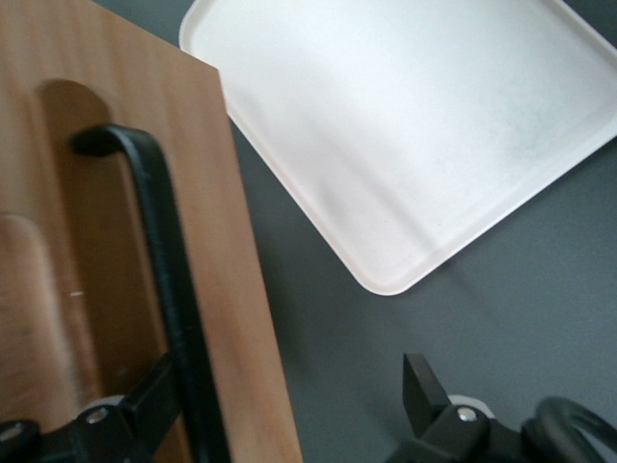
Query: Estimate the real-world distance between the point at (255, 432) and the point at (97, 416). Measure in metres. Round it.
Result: Close to 0.11 metres.
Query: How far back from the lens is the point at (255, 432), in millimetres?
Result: The point at (255, 432) sits about 191 millimetres away.
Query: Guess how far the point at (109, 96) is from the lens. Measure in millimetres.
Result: 167 millimetres.
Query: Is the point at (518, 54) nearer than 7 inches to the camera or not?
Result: no
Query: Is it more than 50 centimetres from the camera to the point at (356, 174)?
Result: no
